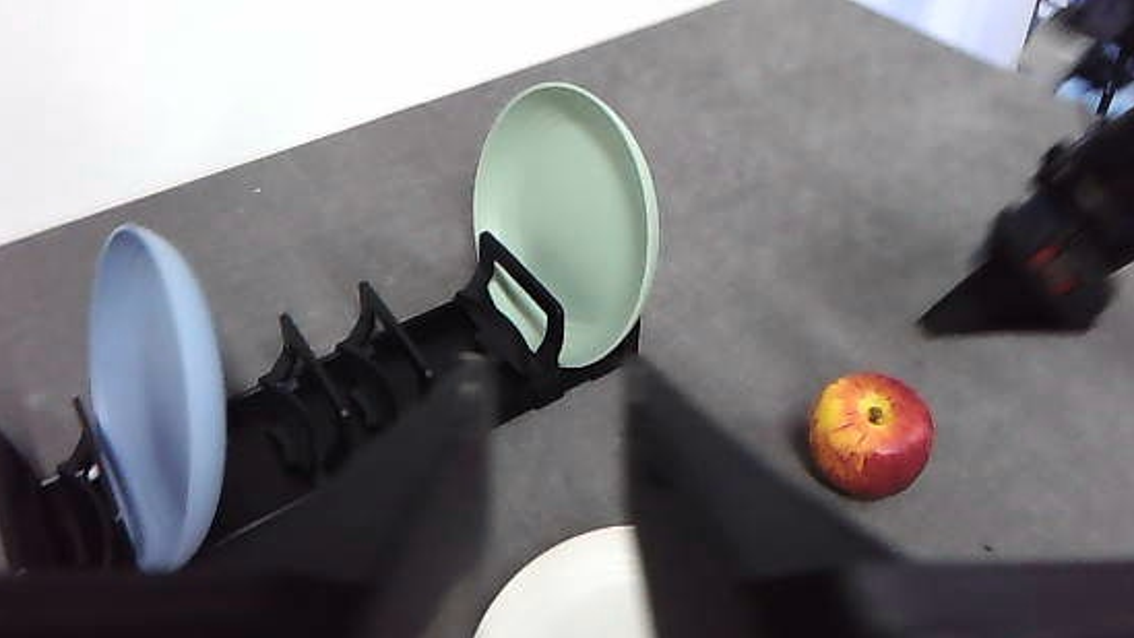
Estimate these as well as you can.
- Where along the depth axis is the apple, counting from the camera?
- 56.2cm
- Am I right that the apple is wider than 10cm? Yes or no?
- No
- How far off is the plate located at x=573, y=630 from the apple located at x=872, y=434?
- 20.9cm
